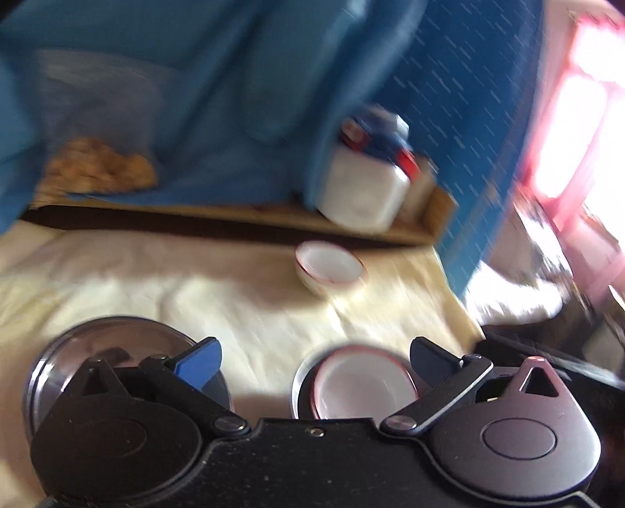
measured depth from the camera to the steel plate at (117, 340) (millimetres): 194
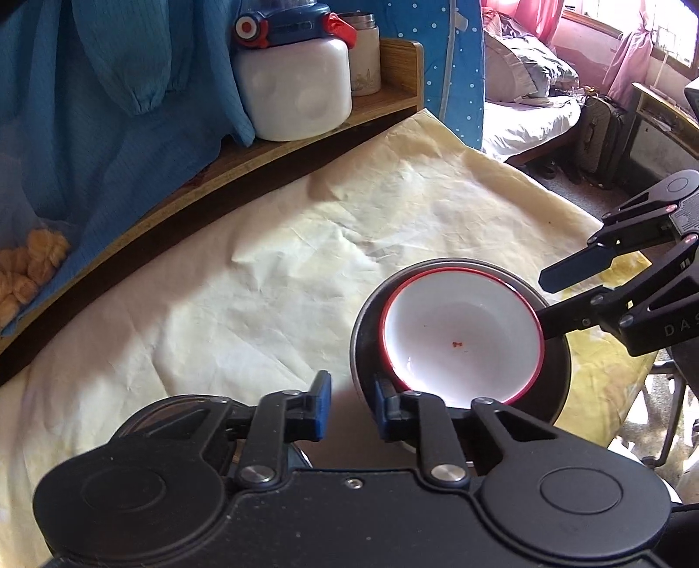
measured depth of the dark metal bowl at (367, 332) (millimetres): 165
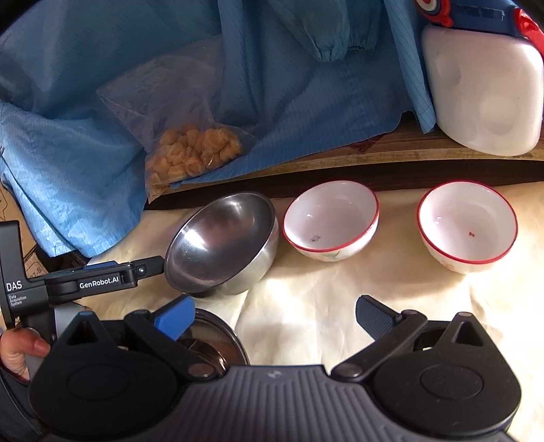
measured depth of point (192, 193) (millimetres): 382
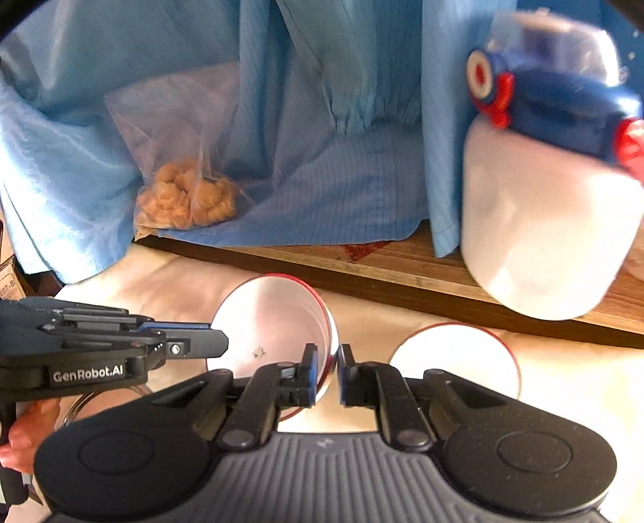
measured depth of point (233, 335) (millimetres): 176
